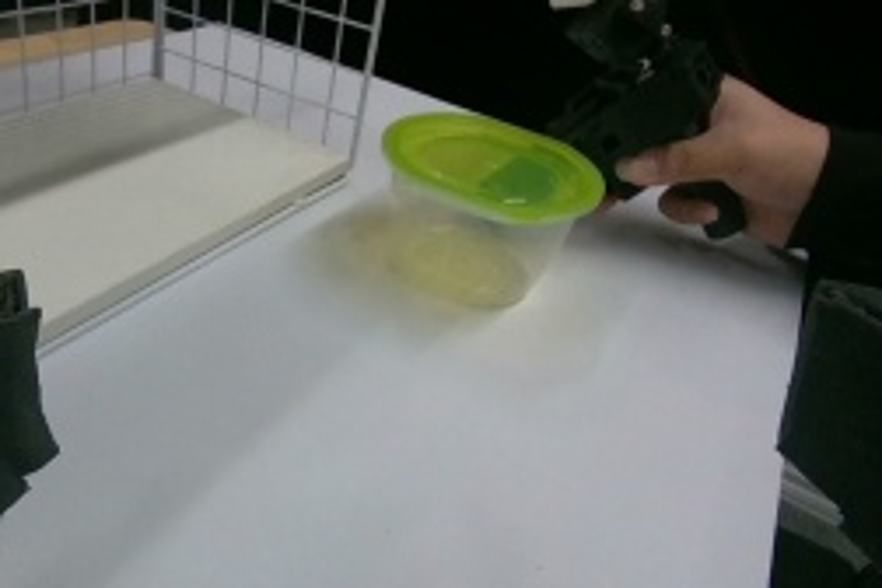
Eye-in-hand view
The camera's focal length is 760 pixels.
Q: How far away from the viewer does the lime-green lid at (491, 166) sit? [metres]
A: approximately 0.385 metres
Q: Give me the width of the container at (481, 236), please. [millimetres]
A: approximately 82 millimetres
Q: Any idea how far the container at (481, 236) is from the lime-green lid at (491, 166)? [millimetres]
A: approximately 57 millimetres
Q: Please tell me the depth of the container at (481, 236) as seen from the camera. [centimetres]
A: approximately 34.5 centimetres
